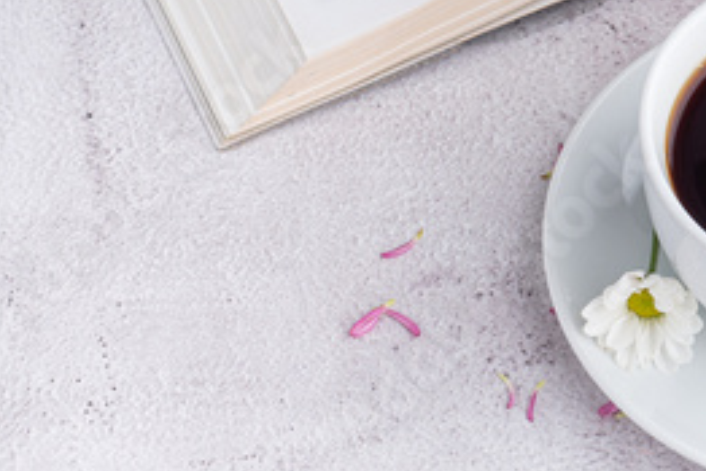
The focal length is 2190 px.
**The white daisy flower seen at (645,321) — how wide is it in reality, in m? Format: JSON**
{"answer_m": 0.029}

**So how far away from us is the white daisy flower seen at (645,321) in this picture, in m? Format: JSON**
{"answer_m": 0.549}

